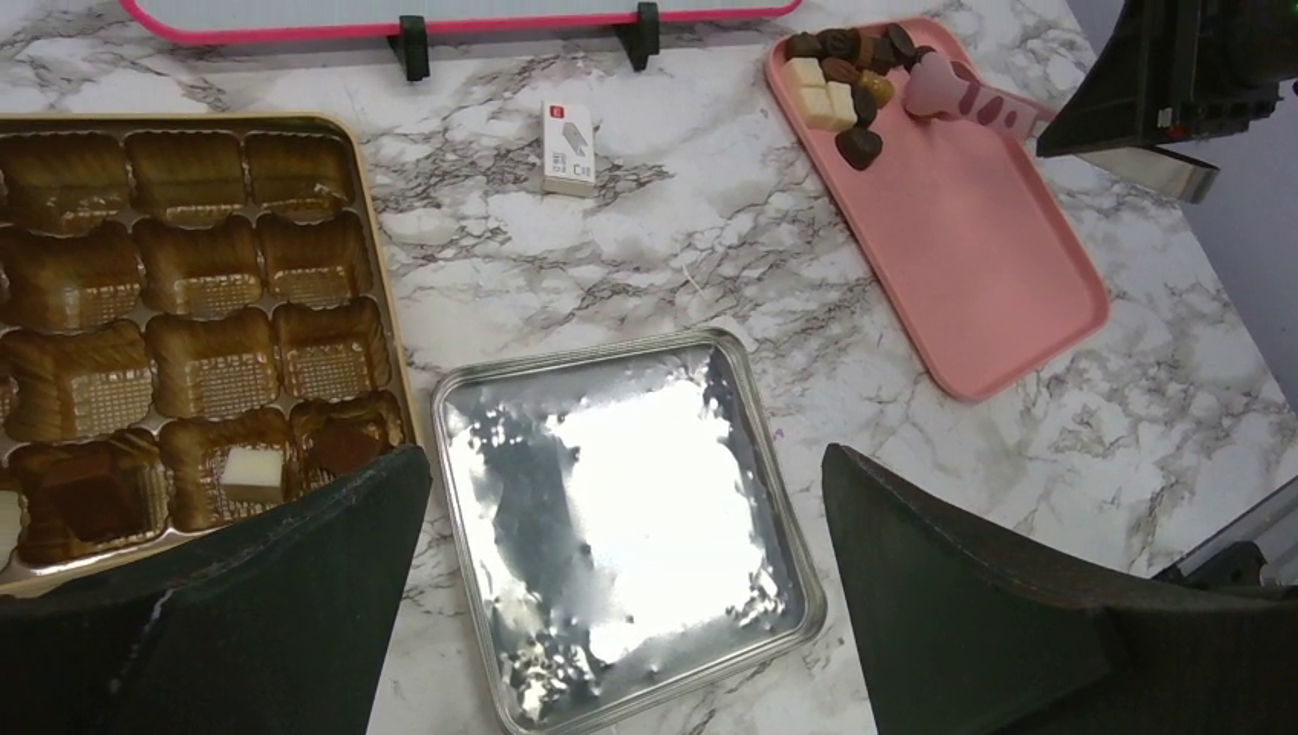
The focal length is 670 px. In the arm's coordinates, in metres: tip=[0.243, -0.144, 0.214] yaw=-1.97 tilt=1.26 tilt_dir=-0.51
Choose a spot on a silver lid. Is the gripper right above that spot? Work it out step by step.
Silver lid: pixel (674, 643)
Where the gripper would land: (494, 554)
Gap right in the image ≈ 0.096 m
Gap up in the image ≈ -0.042 m
Image right, in the arm's axes = (cos(yaw), sin(yaw)) = (cos(-1.97), sin(-1.97)) = (-0.389, -0.921)
Image up, in the arm's axes = (-sin(yaw), cos(yaw)) = (0.921, -0.389)
Move = gap right × image right + gap up × image up = 0.096 × (-0.389, -0.921) + (-0.042) × (0.921, -0.389) = (-0.076, -0.072) m
Target = tip + move = (0.243, -0.144) + (-0.076, -0.072) = (0.167, -0.216) m
Length of the move = √((-0.076)² + (-0.072)²) = 0.105 m
Lined up (within 0.02 m)? 0.105 ≥ 0.02, so no
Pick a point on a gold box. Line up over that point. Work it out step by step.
Gold box: pixel (207, 360)
Where the gripper would land: (494, 554)
Gap right in the image ≈ -0.135 m
Gap up in the image ≈ 0.075 m
Image right, in the arm's axes = (cos(yaw), sin(yaw)) = (cos(-1.97), sin(-1.97)) = (-0.389, -0.921)
Image up, in the arm's axes = (-sin(yaw), cos(yaw)) = (0.921, -0.389)
Move = gap right × image right + gap up × image up = -0.135 × (-0.389, -0.921) + 0.075 × (0.921, -0.389) = (0.122, 0.095) m
Target = tip + move = (0.243, -0.144) + (0.122, 0.095) = (0.365, -0.049) m
Length of the move = √(0.122² + 0.095²) = 0.155 m
Lined up to begin with (within 0.02 m)? 0.155 ≥ 0.02, so no
